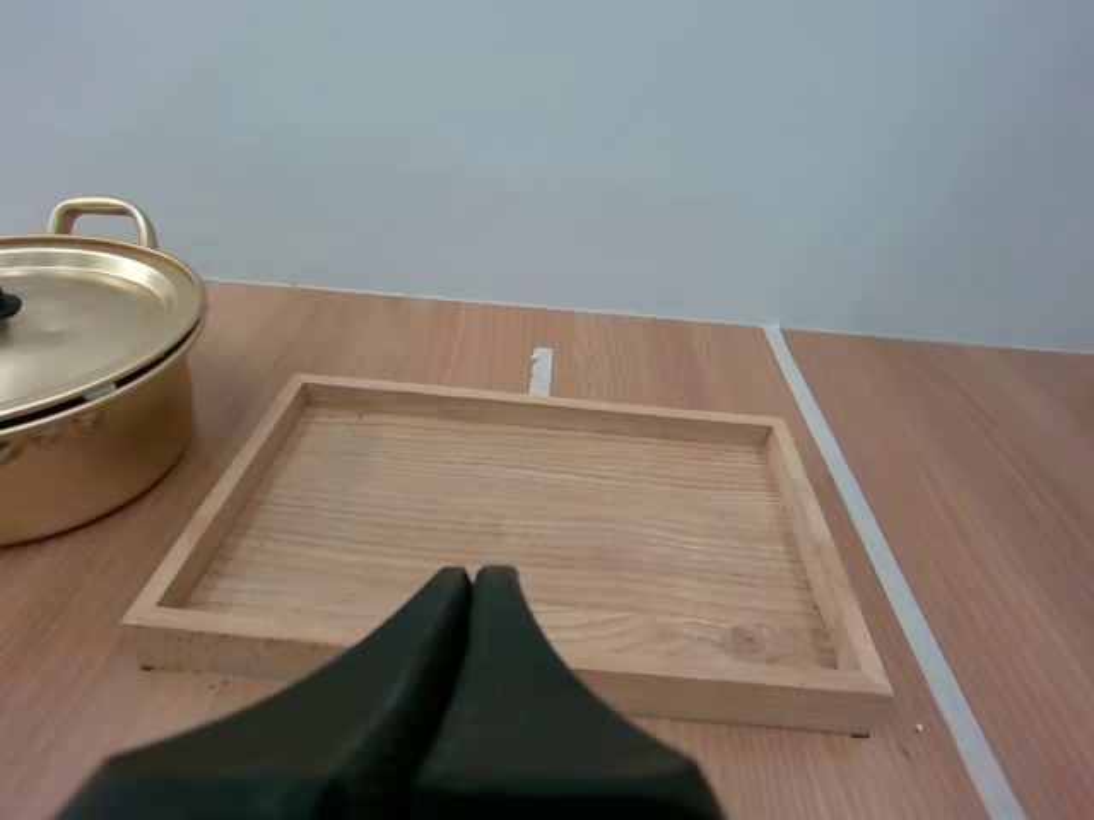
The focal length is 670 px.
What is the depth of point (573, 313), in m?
0.485
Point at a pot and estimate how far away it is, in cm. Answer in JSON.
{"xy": [99, 315], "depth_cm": 29.2}
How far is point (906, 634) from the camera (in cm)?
27.1
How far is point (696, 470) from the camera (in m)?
0.335
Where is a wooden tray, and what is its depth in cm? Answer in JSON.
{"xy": [667, 538], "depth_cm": 29.6}
